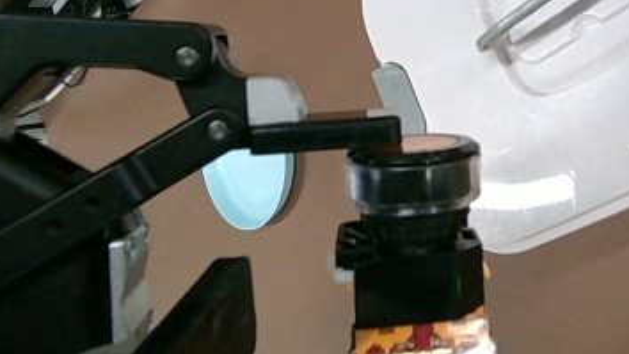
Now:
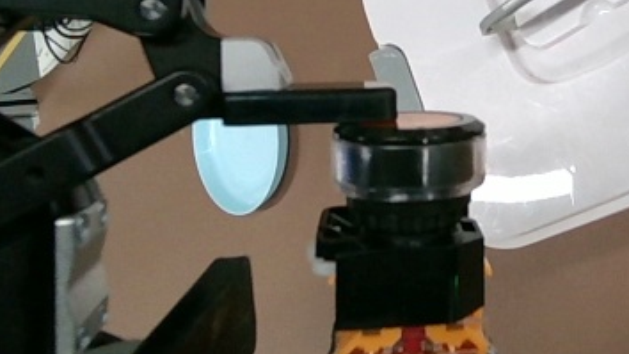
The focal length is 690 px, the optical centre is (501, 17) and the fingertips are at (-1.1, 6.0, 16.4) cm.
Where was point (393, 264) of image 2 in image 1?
[403, 270]
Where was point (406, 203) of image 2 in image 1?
[412, 217]
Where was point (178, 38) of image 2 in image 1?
[209, 79]
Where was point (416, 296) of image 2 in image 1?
[424, 298]
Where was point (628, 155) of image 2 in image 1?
[622, 160]
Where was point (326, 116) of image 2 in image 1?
[339, 143]
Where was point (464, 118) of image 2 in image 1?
[461, 139]
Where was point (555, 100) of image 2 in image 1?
[550, 111]
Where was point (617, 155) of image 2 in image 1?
[612, 160]
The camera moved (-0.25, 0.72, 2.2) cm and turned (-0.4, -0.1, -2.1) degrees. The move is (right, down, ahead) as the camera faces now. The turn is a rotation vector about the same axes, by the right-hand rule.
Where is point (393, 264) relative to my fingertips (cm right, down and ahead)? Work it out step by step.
Match in image 1: (403, 270)
Lens distortion: small
Without the rotation = (403, 270) rotated by (0.4, 0.1, 2.1) degrees = (395, 261)
Shift in y = 261 − 264 = -3 px, too small to triangulate
Depth ≈ 14.6 cm
Right of the camera = (x − centre x) × depth / focal length = (393 − 501) × 14.6 / 690 = -2.3 cm
Down from the camera = (y − centre y) × depth / focal length = (264 − 17) × 14.6 / 690 = 5.2 cm
From the fingertips = (right, down, depth) − fingertips = (-2.3, 5.2, 14.6) − (-1.1, 6.0, 16.4) = (-1.2, -0.8, -1.8) cm
Between the fingers? yes
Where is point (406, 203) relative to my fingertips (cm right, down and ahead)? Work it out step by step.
Match in image 1: (412, 217)
Lens distortion: small
Without the rotation = (412, 217) rotated by (0.4, 0.1, 2.1) degrees = (406, 208)
Shift in y = 208 − 203 = 5 px, too small to triangulate
Depth ≈ 14.5 cm
Right of the camera = (x − centre x) × depth / focal length = (406 − 501) × 14.5 / 690 = -2.0 cm
Down from the camera = (y − centre y) × depth / focal length = (203 − 17) × 14.5 / 690 = 3.9 cm
From the fingertips = (right, down, depth) − fingertips = (-2.0, 3.9, 14.5) − (-1.1, 6.0, 16.4) = (-0.9, -2.1, -1.9) cm
Between the fingers? no
